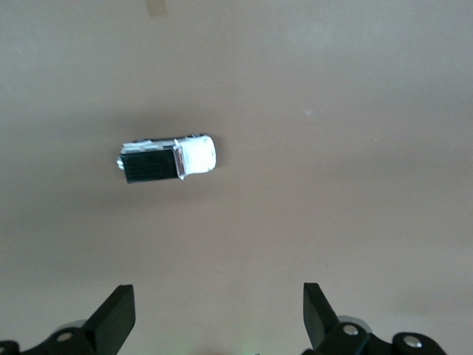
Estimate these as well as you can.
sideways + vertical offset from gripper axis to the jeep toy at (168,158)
8.5cm left; 7.2cm up.
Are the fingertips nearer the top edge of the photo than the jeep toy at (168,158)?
No.
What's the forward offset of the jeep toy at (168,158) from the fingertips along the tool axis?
22.6cm.
